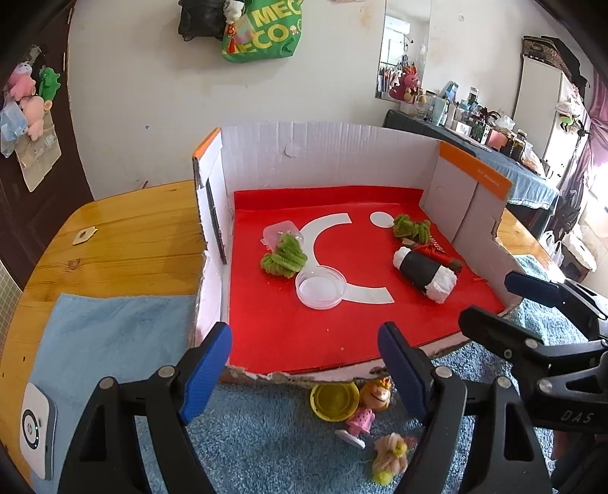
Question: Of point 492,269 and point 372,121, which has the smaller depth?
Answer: Point 492,269

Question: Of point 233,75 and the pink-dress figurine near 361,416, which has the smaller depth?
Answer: The pink-dress figurine near 361,416

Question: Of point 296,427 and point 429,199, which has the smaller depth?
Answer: Point 296,427

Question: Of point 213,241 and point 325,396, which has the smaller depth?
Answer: Point 325,396

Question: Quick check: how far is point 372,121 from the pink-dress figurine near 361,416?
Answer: ~138.9 cm

